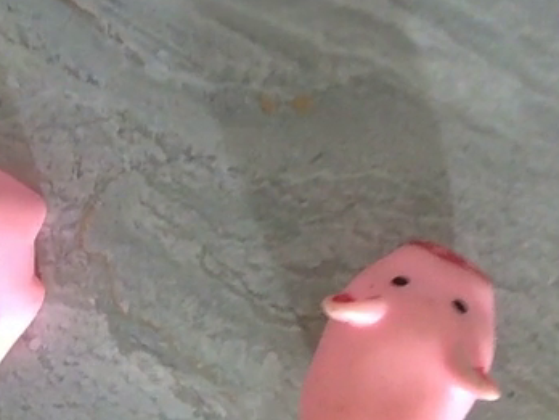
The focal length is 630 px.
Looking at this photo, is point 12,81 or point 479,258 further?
point 12,81

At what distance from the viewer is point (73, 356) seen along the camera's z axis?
14.8 cm

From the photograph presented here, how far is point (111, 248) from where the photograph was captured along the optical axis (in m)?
0.145

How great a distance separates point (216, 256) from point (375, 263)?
36mm

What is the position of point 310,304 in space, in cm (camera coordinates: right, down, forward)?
(0.7, 2.0, 13.4)

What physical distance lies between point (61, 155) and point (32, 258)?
0.024 meters

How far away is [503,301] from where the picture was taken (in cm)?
12.3

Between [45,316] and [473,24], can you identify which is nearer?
[473,24]

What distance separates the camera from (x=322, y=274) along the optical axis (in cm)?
13.3

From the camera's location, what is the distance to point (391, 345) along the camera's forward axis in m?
0.109

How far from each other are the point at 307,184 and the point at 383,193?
1.6 cm

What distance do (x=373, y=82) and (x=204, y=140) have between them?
1.51 inches

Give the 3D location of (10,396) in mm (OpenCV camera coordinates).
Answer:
(-62, 43, 153)

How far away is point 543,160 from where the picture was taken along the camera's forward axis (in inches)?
4.74

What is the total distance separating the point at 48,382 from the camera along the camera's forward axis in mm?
150

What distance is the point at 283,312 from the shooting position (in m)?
0.135

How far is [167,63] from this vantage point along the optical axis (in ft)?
0.463

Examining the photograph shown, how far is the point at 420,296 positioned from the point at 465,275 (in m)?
0.011

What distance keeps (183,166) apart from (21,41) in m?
0.048

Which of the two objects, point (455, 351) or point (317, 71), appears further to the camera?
point (317, 71)

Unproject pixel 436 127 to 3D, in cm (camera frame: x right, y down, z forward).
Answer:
(3.2, -1.7, 12.6)
